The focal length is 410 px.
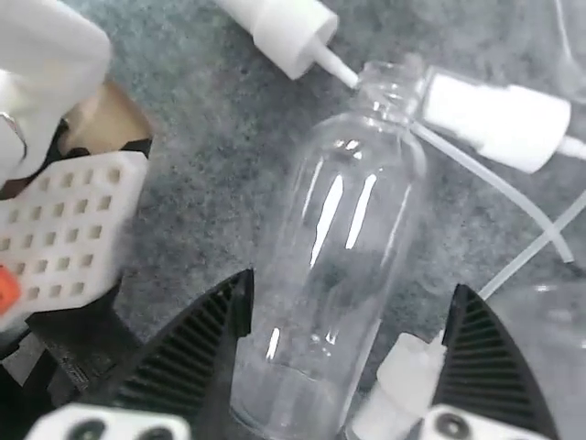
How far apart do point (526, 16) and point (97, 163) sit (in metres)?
0.15

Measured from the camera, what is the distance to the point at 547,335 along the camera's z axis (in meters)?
0.14

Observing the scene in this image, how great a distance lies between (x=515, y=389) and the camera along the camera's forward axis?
84 millimetres

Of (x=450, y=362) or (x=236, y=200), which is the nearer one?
(x=450, y=362)

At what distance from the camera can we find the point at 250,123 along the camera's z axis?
0.484 ft

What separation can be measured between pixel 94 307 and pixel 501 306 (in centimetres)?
14.8

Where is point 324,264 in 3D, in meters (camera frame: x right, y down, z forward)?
(0.008, 0.016, 0.149)

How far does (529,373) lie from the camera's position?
3.47 inches

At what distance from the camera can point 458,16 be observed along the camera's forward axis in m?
0.14

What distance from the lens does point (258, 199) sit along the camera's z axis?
15.1cm

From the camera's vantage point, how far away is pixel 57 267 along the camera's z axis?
0.482ft

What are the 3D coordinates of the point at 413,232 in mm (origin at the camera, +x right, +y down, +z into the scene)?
(40, 4, 146)

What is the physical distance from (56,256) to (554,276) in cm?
17.3

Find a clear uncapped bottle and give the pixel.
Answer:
(340, 258)

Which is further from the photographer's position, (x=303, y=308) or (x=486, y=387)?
(x=303, y=308)

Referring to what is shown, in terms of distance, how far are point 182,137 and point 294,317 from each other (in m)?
0.08

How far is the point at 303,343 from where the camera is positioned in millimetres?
154
